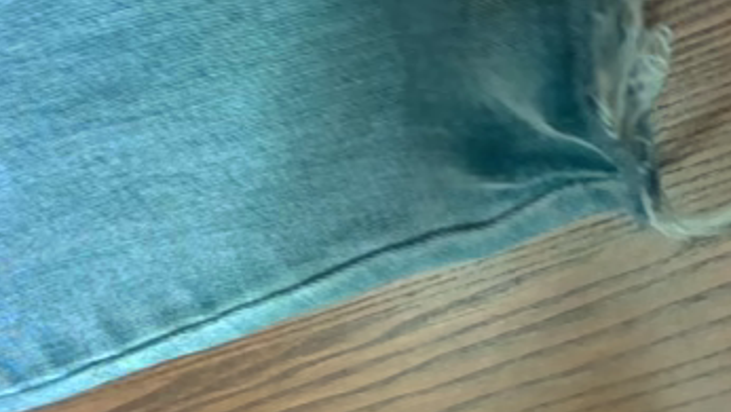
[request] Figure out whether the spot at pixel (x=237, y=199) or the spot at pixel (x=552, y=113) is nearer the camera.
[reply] spot at pixel (x=552, y=113)
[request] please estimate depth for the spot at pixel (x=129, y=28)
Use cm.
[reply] 14.1
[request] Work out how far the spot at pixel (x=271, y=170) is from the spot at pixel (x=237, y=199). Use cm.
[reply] 1.2
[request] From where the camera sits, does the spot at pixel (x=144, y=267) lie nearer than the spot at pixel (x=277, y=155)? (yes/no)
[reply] No
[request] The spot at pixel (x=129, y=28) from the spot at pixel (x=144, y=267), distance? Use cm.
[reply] 6.3
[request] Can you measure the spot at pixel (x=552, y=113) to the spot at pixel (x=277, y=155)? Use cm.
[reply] 6.0
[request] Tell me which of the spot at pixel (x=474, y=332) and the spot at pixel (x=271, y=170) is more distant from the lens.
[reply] spot at pixel (x=474, y=332)
